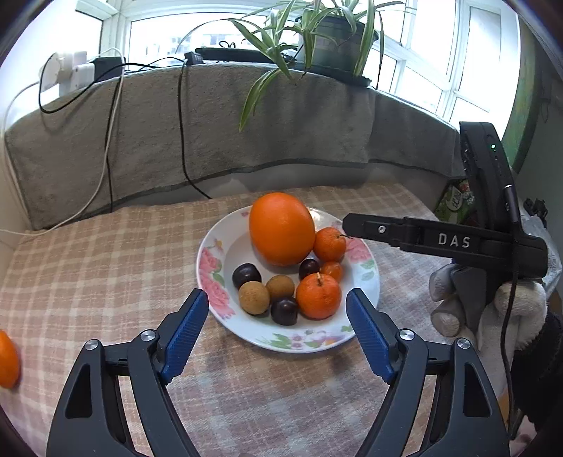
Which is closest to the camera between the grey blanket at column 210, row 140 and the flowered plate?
The flowered plate, it seems.
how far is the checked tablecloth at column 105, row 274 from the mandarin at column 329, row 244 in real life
Approximately 25.4cm.
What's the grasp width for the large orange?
6.3cm
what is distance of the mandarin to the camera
About 21.3cm from the camera.
